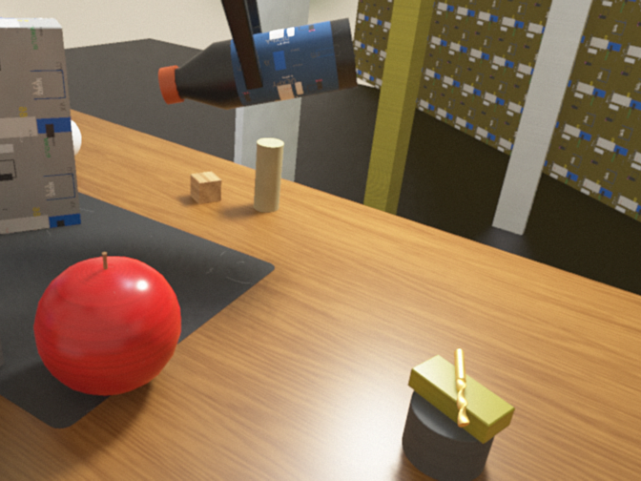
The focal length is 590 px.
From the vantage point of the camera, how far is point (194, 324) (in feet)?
1.376

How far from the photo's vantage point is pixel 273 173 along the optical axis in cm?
57.9

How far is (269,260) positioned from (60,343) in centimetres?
23.1

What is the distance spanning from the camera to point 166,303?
0.334 metres

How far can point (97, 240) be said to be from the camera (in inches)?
20.10

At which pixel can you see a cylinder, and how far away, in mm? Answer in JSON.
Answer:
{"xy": [268, 175], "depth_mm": 579}

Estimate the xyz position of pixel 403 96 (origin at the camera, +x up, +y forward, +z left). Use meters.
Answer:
(0.549, 2.275, -0.318)

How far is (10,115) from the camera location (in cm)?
46.3

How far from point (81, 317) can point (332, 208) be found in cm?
35.5

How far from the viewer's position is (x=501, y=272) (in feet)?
1.764

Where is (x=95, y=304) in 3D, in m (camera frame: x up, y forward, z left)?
(-0.035, 0.309, 0.121)

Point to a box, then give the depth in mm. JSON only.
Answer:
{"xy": [10, 121], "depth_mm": 466}

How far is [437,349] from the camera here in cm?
42.6

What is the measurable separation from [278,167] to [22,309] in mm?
270

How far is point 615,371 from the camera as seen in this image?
0.426m

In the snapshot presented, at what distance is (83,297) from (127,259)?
4.3cm

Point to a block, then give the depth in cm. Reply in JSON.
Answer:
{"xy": [445, 393], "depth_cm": 31.8}
